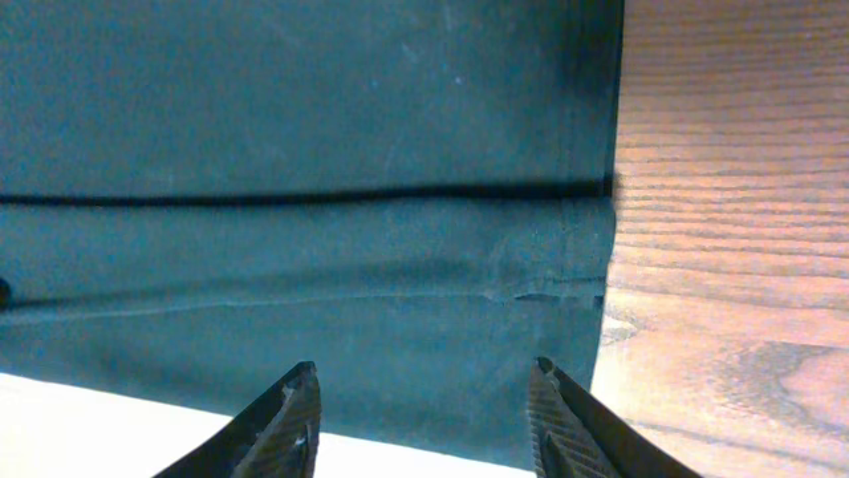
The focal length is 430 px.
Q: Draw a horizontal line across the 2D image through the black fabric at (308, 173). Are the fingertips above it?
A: No.
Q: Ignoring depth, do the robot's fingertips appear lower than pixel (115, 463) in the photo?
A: No.
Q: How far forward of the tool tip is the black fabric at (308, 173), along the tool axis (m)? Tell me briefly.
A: 0.136m along the approach axis.
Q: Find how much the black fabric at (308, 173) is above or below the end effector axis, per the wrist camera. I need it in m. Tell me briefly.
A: Nudge it 0.011m up.
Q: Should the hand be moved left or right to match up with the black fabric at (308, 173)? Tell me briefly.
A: The black fabric at (308, 173)? left.
